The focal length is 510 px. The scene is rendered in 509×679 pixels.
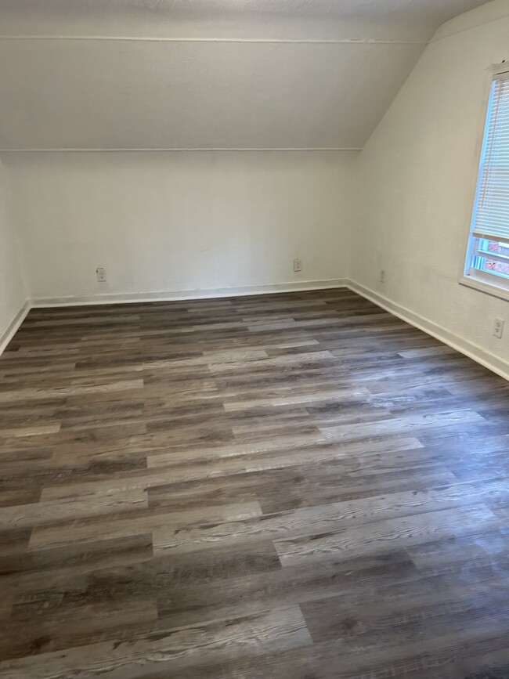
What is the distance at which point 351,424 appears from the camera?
2613mm

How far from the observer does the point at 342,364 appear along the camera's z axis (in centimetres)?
334

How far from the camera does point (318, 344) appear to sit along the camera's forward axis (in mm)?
3662

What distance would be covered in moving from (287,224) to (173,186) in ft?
3.69

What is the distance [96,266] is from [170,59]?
6.07 feet

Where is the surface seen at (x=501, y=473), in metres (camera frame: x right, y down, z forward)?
(1.09, 0.59, 2.22)

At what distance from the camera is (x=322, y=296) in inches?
191

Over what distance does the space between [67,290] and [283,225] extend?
2075 millimetres

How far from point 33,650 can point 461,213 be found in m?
3.28

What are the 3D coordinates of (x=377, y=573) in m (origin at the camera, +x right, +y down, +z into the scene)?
(0.42, 0.79, 1.70)

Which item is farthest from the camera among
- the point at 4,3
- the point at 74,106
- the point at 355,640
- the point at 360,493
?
the point at 74,106

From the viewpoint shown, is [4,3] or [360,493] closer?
[360,493]

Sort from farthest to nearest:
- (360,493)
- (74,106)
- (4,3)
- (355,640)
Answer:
(74,106) → (4,3) → (360,493) → (355,640)

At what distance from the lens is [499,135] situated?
3002 millimetres

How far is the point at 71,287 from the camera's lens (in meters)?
4.55

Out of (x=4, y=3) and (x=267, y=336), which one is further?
(x=267, y=336)

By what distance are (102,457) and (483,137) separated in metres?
2.87

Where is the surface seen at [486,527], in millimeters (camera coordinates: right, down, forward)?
(874, 708, 1905)

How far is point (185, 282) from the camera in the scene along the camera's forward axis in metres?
4.76

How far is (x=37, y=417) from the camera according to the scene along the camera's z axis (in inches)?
106

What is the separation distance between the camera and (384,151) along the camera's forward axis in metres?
4.32

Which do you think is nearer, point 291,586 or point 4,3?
point 291,586

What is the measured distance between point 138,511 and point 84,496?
0.26 m
